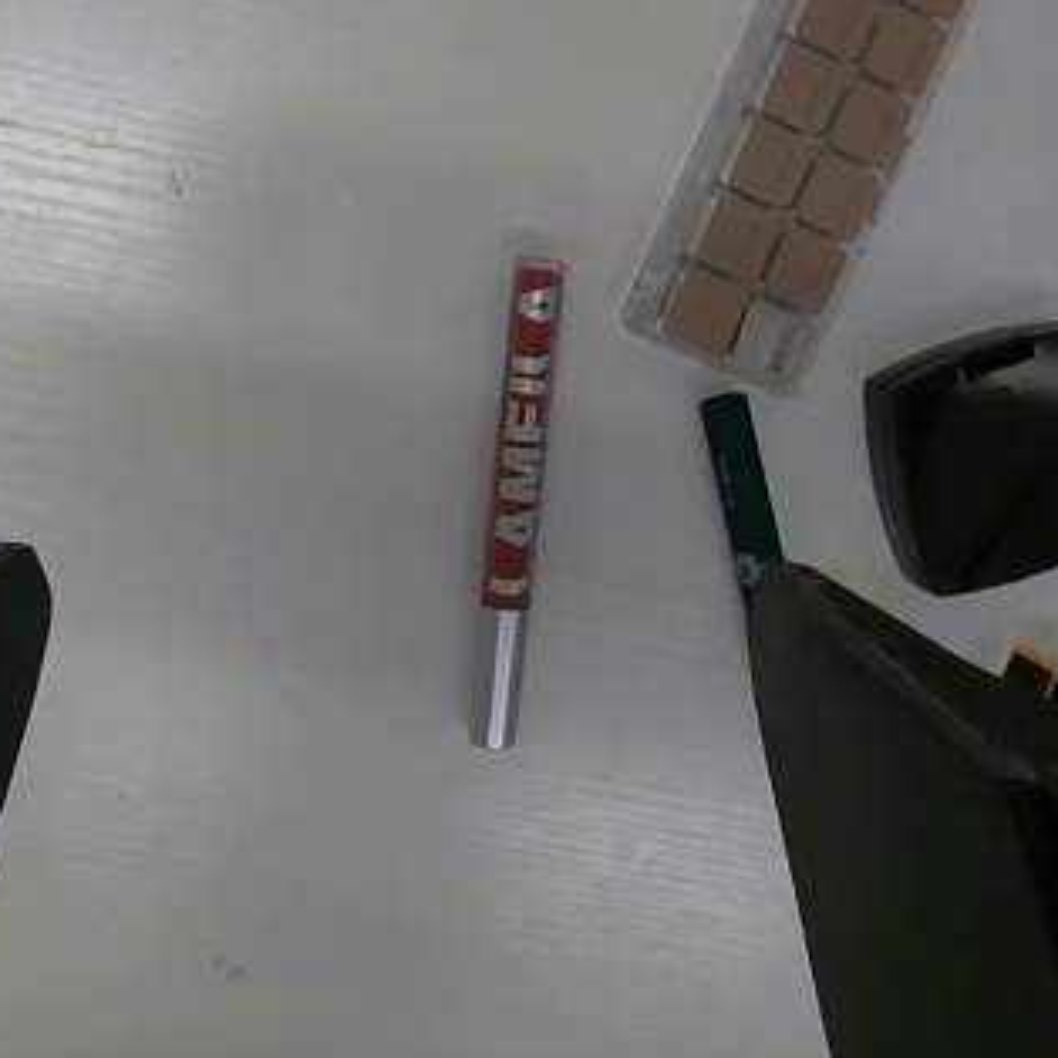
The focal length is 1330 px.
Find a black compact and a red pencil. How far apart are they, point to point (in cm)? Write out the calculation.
Black compact: pixel (999, 456), depth ≈ 35.8 cm
Red pencil: pixel (517, 496), depth ≈ 34.6 cm
Offset across the image ≈ 13.2 cm
Depth offset = 35.8 - 34.6 = 1.2 cm
Total distance = √(offset across the image² + depth offset²) = √(13.2² + 1.2²) = 13.3 cm
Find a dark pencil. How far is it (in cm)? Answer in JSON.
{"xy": [732, 483], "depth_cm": 35.8}
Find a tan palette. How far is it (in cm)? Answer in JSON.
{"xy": [806, 126], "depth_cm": 34.2}
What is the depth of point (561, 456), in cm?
35.7
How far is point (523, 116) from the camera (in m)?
0.341
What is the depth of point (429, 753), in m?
0.365
